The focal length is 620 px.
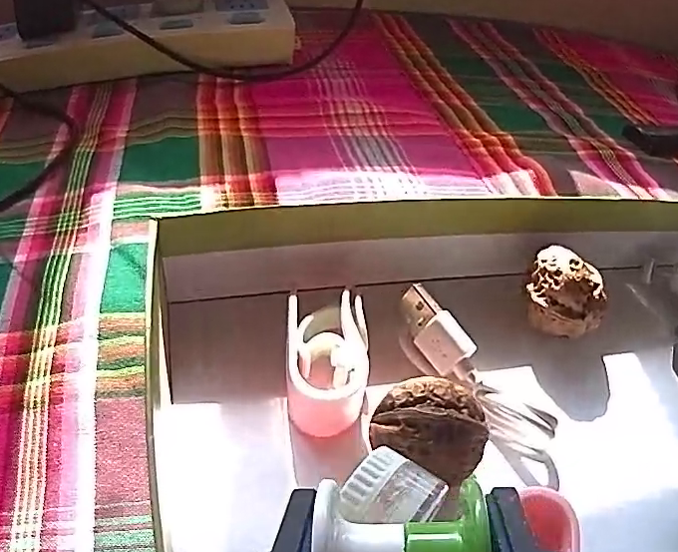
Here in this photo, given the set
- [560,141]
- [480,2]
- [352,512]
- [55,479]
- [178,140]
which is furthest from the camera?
[480,2]

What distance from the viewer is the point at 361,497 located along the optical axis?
0.422 feet

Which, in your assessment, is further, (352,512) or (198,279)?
(198,279)

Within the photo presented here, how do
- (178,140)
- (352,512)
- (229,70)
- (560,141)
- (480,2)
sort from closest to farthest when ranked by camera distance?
(352,512), (178,140), (560,141), (229,70), (480,2)

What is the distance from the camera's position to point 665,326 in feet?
0.690

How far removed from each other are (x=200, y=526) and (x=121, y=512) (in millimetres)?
23

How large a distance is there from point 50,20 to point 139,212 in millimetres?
191

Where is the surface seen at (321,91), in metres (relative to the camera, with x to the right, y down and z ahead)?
(-0.011, -0.104, 0.338)

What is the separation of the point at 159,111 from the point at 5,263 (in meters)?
0.127

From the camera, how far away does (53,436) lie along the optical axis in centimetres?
15.9

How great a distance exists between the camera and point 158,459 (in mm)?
122

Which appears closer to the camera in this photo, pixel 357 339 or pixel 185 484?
pixel 185 484

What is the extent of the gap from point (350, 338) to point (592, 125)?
0.857 ft

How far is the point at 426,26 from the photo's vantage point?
454mm

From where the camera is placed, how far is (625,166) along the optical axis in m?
0.313

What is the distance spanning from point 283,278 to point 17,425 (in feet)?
0.316

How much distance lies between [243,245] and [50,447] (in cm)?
8.4

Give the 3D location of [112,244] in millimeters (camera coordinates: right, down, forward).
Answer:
(-85, -13, 221)

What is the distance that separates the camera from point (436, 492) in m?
0.130

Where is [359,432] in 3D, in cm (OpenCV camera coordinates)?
(0.5, 4.3, 16.6)

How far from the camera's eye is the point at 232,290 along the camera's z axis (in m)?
0.199

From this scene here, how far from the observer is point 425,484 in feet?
0.428

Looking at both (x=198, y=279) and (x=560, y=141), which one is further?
(x=560, y=141)
